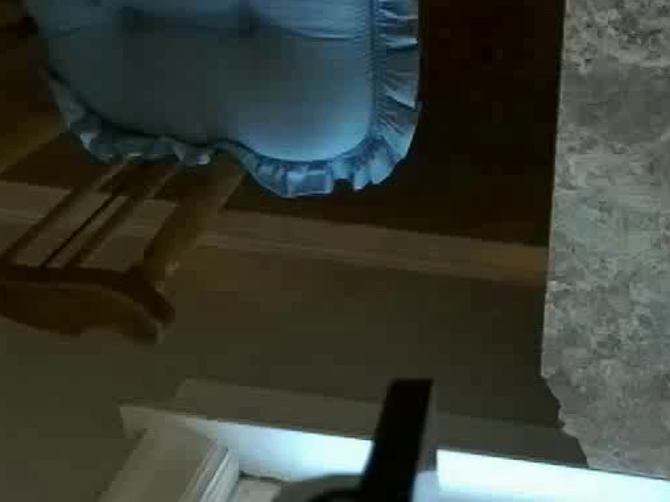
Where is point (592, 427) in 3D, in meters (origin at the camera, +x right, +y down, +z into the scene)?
(0.258, 0.179, 0.942)

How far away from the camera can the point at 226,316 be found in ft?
4.639

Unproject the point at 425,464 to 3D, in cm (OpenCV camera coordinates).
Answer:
(1.3, 3.0, 13.5)

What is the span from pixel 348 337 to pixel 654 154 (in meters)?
0.663

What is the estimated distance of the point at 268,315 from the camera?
140.7 centimetres

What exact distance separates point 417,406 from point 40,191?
1533mm

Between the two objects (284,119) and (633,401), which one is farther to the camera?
(284,119)

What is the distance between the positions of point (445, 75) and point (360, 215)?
28.5 centimetres

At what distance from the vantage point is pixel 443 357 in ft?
4.238

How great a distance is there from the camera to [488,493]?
110.1cm

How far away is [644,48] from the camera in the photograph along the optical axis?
28.44 inches

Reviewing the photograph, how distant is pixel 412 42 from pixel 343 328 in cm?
55.5

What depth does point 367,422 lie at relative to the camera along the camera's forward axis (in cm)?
115.0

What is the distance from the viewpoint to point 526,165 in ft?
4.611

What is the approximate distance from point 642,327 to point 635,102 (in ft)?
0.739

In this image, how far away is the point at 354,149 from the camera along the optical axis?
99.2 cm

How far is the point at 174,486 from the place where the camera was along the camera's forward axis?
114.0 cm

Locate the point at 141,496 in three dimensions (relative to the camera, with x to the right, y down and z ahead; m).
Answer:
(-0.209, 0.274, 1.125)

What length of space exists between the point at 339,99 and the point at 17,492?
58.5 cm

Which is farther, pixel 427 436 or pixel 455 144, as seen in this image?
pixel 455 144

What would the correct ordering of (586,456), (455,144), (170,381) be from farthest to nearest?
(455,144)
(170,381)
(586,456)

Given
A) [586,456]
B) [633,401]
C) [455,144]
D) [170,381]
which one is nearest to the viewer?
[633,401]

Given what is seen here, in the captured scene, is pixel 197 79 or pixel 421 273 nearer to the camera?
pixel 197 79
